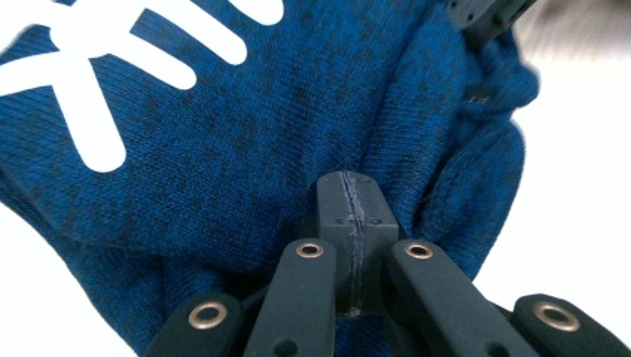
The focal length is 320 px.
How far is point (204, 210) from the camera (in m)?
0.108
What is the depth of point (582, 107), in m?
0.164
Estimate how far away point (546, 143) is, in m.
0.154
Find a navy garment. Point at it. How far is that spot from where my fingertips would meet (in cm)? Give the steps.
Where the fingertips would meet: at (343, 200), depth ≈ 11.4 cm
Navy garment: at (360, 92), depth ≈ 14.7 cm
Forward = object depth − fingertip depth = 14.7 − 11.4 = 3.3 cm
Right of the fingertips ≈ 1.1 cm
Down from the fingertips ≈ -4.6 cm
Total distance = √(forward² + right² + down²) = √(3.3² + 1.1² + (-4.6)²) = 5.8 cm
